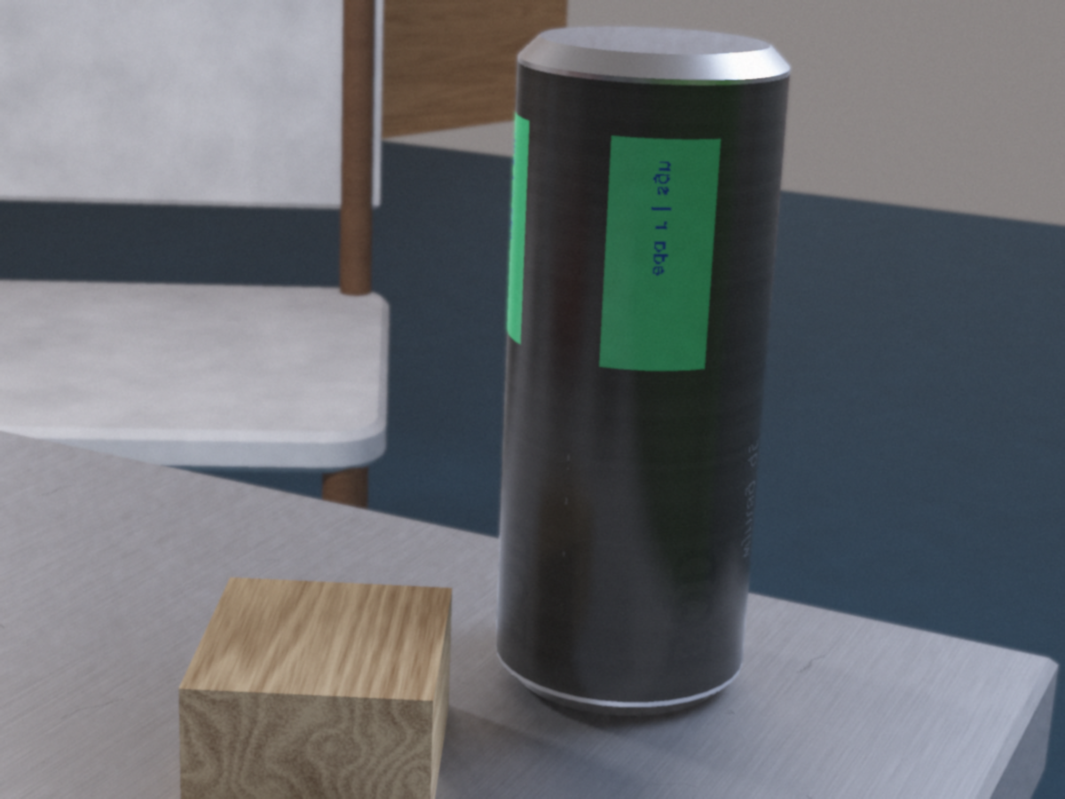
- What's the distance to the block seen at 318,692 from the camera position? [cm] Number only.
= 33.1
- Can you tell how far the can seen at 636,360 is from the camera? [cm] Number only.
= 35.7
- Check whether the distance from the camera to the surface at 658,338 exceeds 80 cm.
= no
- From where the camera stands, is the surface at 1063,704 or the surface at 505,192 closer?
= surface at 1063,704
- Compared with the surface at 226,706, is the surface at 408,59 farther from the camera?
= yes
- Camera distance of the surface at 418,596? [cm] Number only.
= 37.3
